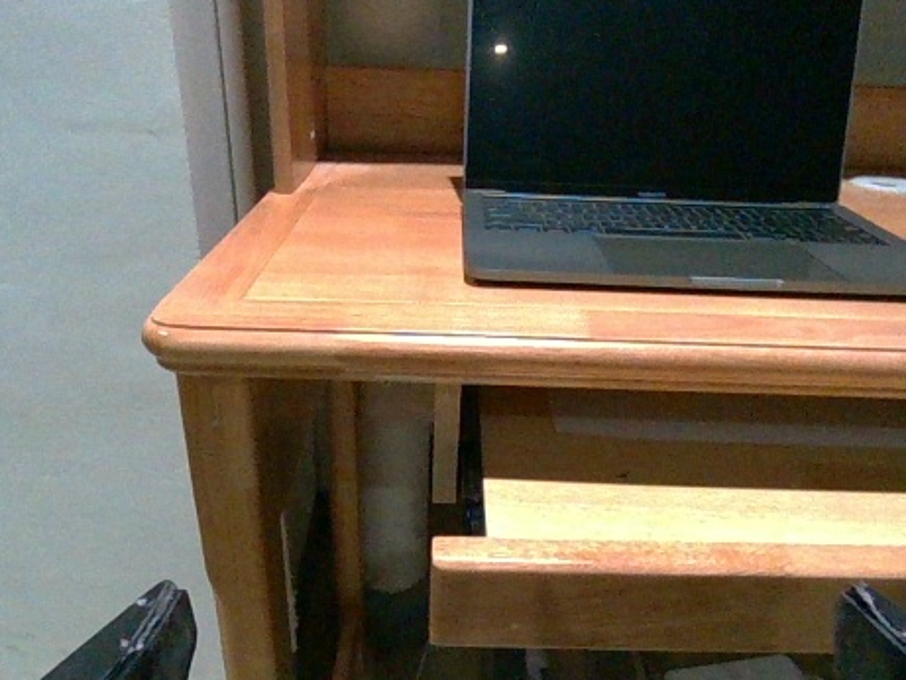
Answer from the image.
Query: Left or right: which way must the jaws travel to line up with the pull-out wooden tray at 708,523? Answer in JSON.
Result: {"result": "right"}
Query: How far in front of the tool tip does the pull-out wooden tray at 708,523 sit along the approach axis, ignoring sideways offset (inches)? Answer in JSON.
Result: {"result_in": 9.4}
